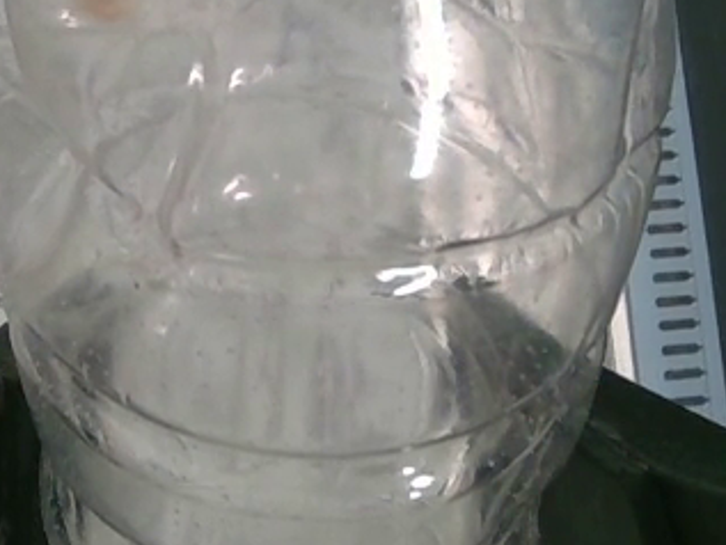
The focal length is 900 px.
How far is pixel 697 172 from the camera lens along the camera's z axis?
42.9 centimetres

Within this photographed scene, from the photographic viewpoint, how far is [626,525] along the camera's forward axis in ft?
0.264

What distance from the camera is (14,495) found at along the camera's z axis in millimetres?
94

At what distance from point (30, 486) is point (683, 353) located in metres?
0.373

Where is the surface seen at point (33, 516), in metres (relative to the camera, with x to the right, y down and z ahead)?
(-0.037, 0.027, 0.099)

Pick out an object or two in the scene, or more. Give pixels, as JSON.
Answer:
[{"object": "clear plastic bottle", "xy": [317, 204]}]

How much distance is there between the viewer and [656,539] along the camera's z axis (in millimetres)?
76

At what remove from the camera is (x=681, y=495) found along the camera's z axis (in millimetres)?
73

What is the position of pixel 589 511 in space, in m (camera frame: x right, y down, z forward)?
(0.021, 0.022, 0.088)

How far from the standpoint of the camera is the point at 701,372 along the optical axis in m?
0.426

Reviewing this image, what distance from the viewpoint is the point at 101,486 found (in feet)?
0.311

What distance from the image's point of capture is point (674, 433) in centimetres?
8.9
